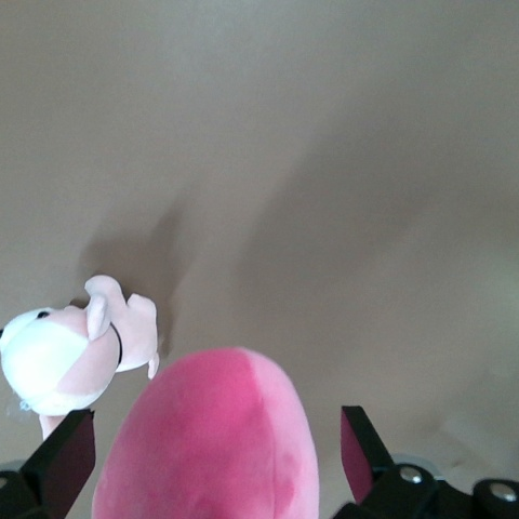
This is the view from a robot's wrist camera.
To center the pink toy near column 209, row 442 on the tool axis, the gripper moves 0.9 cm left and 5.6 cm down.
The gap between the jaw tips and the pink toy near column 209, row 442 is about 9.4 cm.
